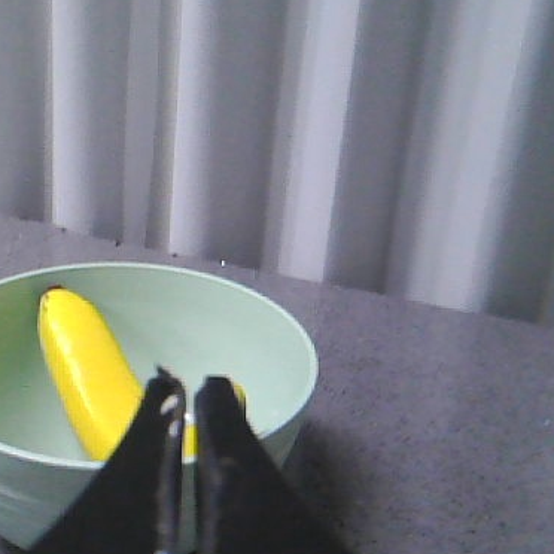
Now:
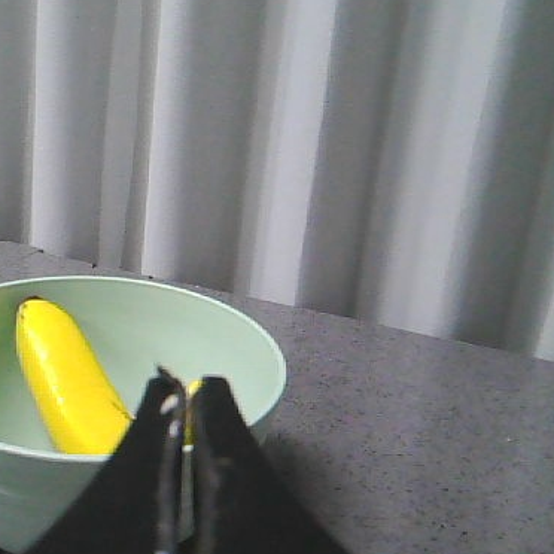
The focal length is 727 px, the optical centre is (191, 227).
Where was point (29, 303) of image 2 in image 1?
[51, 293]
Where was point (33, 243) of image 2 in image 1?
[56, 221]
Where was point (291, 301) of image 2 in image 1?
[320, 276]
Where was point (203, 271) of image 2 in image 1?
[230, 248]
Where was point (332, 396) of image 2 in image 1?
[363, 379]
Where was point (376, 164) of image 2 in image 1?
[405, 135]
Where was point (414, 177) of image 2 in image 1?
[446, 149]
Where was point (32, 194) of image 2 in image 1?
[52, 173]
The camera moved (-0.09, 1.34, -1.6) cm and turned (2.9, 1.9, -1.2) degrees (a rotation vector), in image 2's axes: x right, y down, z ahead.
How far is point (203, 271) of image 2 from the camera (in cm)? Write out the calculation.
In image 1: (230, 248)
Lens distortion: small
Corrected for the turn = (230, 248) rotated by (-2.9, -1.9, 1.2) degrees = (205, 285)
Parallax in y = 285 − 271 = 14 px
Pixels from centre = 285 − 227 = 58 px
Depth = (focal length × move down − pixels from centre × move ahead) ÷ parallax = (727 × 1.34 − 58 × (-1.6)) ÷ 14 = (974.18 − (-92.8)) ÷ 14 = 1066.98 ÷ 14 = 76.2 cm
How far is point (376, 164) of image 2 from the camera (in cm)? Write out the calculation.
In image 1: (405, 135)
Lens distortion: small
Corrected for the turn = (405, 135) rotated by (-2.9, -1.9, 1.2) degrees = (380, 177)
Parallax in y = 177 − 164 = 13 px
Pixels from centre = 177 − 227 = -50 px
Depth = (focal length × move down − pixels from centre × move ahead) ÷ parallax = (727 × 1.34 − (-50) × (-1.6)) ÷ 13 = (974.18 − 80) ÷ 13 = 894.18 ÷ 13 = 68.8 cm
